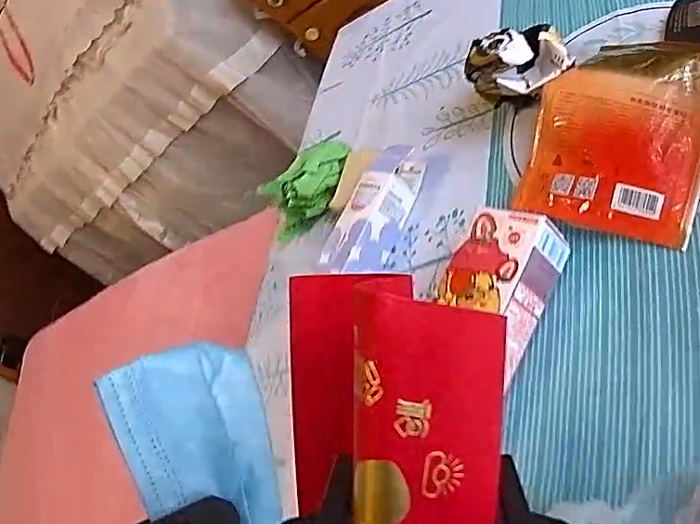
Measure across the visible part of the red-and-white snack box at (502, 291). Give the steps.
Physical size ≈ 6.0 cm
Edge pixels: (446, 265), (542, 310)
Size in the image = √((542 - 446)² + (310 - 265)²) = 106 px
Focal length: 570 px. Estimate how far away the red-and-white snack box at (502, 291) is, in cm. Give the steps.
Distance from the camera = focal length × physical size / size in the image = 570 × 6.0 / 106 = 32.3 cm
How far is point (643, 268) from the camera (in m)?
0.293
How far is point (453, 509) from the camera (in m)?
0.093
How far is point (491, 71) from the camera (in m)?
0.355
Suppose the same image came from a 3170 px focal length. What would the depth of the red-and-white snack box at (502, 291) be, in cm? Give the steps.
Distance from the camera = focal length × physical size / size in the image = 3170 × 6.0 / 106 = 179.4 cm
